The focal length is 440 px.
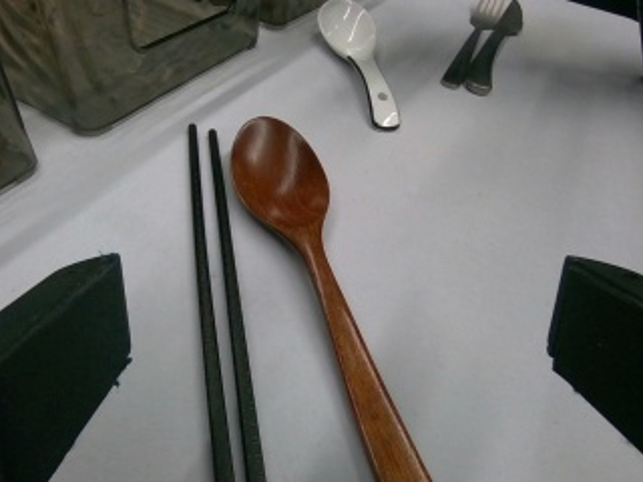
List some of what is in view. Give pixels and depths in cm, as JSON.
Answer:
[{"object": "chopsticks", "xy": [205, 292], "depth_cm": 15.5}]

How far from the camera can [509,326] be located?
0.564 ft

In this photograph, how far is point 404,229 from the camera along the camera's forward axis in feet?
0.650

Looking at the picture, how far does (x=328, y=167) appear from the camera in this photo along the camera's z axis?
0.220 m

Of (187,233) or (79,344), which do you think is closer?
(79,344)

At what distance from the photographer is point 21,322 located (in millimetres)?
59

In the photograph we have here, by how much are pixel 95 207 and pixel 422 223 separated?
0.470 feet

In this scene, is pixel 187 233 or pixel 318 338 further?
pixel 187 233

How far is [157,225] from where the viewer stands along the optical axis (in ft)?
0.574

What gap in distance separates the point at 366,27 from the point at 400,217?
17.9cm

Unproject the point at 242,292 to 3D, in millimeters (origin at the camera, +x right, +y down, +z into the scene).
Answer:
(-30, 19, 161)

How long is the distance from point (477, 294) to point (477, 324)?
0.049ft

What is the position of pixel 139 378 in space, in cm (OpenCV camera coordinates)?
(-5.7, 4.3, 13.2)

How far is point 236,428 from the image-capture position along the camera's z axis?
128 millimetres

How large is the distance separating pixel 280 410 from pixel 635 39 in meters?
0.502

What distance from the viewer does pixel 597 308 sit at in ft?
0.244

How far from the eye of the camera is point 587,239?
216mm

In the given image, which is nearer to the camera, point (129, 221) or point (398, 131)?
point (129, 221)
